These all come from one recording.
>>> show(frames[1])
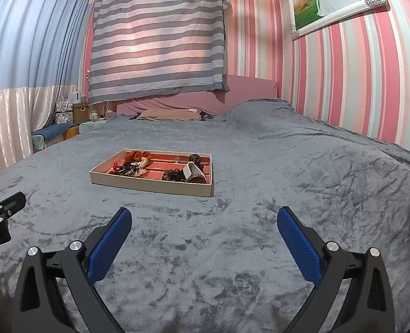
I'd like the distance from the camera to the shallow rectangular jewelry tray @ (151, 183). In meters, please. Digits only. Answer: 0.406
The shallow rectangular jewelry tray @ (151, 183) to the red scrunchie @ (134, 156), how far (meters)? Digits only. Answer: 0.179
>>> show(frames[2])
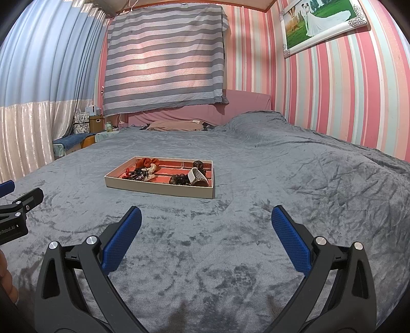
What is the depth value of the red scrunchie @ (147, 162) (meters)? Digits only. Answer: 0.556
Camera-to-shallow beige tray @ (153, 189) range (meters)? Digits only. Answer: 0.409
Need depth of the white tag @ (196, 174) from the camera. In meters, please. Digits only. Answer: 0.460
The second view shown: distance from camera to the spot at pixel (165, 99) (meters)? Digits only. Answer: 1.906
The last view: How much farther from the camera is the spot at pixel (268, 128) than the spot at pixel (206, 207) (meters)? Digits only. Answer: 0.730
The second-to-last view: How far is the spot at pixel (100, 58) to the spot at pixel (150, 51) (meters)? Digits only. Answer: 0.680
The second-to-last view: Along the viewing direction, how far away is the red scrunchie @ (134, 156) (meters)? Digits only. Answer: 0.537
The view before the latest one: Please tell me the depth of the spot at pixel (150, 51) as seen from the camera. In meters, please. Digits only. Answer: 1.699
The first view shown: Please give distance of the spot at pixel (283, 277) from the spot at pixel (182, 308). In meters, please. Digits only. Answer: 0.146
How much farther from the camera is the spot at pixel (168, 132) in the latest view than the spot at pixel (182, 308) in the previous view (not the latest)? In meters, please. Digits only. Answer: 1.389
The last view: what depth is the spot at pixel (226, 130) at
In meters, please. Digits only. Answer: 1.751
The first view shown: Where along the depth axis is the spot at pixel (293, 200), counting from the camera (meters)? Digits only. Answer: 0.388
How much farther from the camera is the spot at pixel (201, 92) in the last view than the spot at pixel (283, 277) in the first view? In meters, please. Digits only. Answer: 1.712
